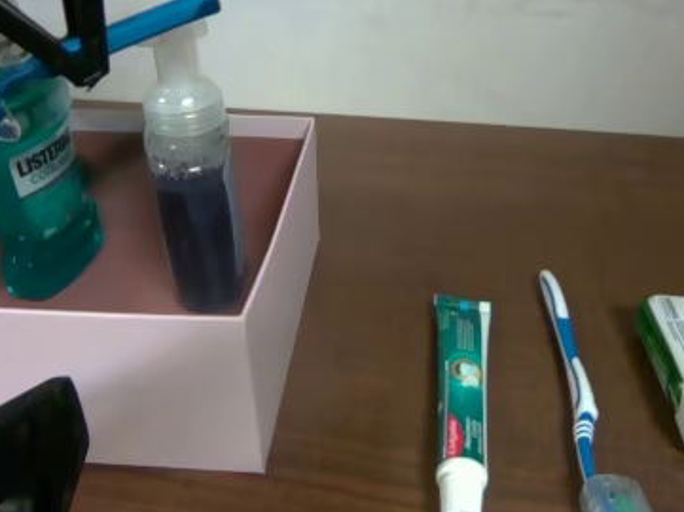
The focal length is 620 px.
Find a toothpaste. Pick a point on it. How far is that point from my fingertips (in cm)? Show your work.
Where the fingertips would meet: at (377, 411), depth ≈ 9.5 cm
Toothpaste: at (463, 317), depth ≈ 35.1 cm
Ahead = object depth - fingertip depth = 35.1 - 9.5 = 25.6 cm
Right of the fingertips ≈ 4.8 cm
Down from the fingertips ≈ 4.0 cm
Straight-line distance = sqrt(ahead^2 + right^2 + down^2) = sqrt(25.6^2 + 4.8^2 + 4.0^2) = 26.4 cm
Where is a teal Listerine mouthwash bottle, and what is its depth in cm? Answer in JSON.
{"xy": [19, 148], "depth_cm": 32.9}
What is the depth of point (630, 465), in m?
0.283
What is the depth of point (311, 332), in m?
0.358
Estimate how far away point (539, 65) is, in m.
0.592
